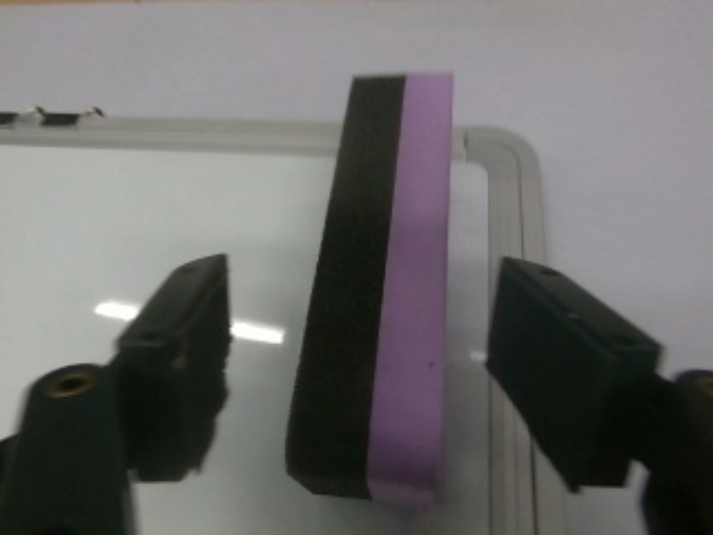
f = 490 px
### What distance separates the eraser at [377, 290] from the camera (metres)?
around 0.106m

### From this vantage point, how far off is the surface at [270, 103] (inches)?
around 8.6in

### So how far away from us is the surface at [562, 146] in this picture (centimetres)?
around 19.5cm

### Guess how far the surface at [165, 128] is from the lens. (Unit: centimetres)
around 20.1cm

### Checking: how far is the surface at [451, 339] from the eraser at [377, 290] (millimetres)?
around 50mm

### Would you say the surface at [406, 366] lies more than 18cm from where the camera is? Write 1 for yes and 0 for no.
0

